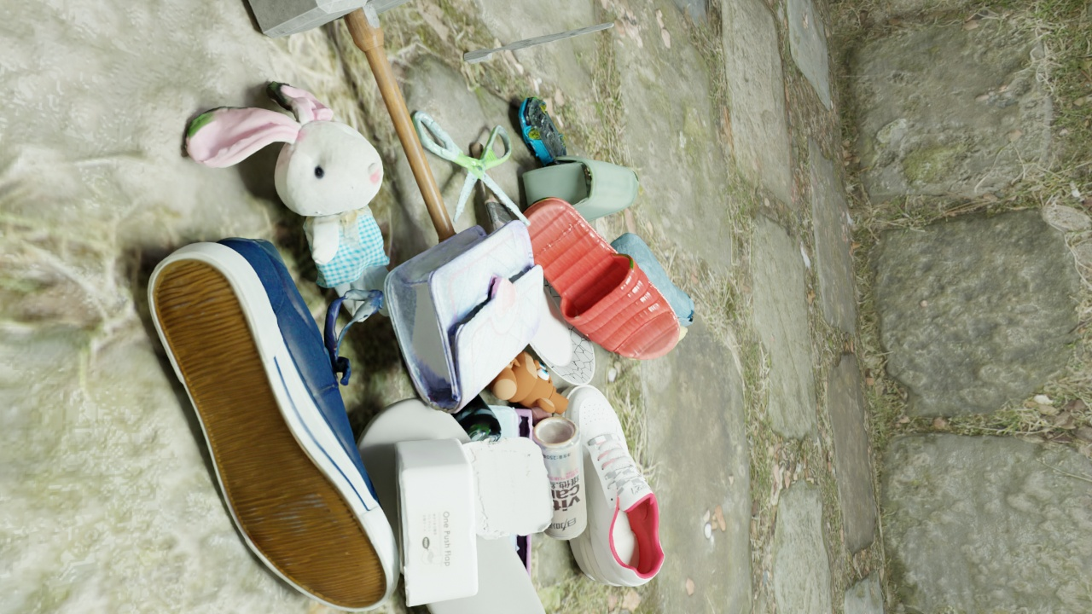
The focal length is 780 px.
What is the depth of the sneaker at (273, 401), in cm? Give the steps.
Opposite edges: (205, 241), (351, 610)
Real span across the line of sight ≈ 29.7 cm
Span in the image = sqrt((351 - 205)^2 + (610 - 241)^2) = 397 px
Distance = focal length * real span / span in the image = 780 * 29.7 / 397 = 58.4 cm
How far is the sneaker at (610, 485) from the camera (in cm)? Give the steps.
Opposite edges: (598, 389), (605, 584)
Real span across the line of sight ≈ 22.4 cm
Span in the image = sqrt((605 - 598)^2 + (584 - 389)^2) = 195 px
Distance = focal length * real span / span in the image = 780 * 22.4 / 195 = 89.6 cm
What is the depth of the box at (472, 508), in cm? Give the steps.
Opposite edges: (453, 438), (453, 600)
Real span across the line of sight ≈ 12.8 cm
Span in the image = 600 - 438 = 162 px
Distance = focal length * real span / span in the image = 780 * 12.8 / 162 = 61.6 cm
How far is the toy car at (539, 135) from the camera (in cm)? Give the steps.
Opposite edges: (522, 101), (554, 162)
Real span across the line of sight ≈ 8.4 cm
Span in the image = sqrt((554 - 522)^2 + (162 - 101)^2) = 69 px
Distance = focal length * real span / span in the image = 780 * 8.4 / 69 = 95.0 cm
